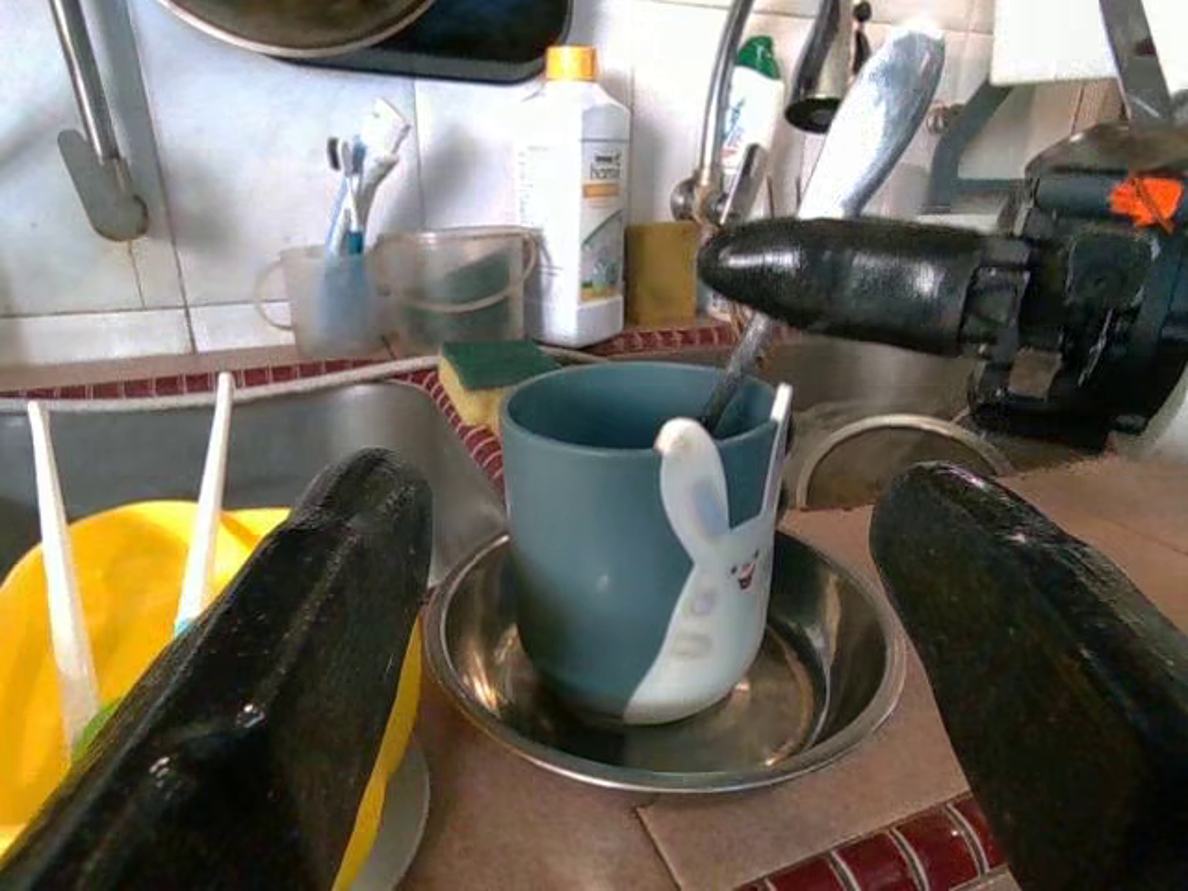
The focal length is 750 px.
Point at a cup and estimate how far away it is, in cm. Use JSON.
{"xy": [641, 518], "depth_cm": 19.1}
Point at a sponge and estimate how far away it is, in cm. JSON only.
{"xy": [479, 370], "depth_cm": 47.8}
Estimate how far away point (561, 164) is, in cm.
57.1
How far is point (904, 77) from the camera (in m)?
0.18
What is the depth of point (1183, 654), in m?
0.06
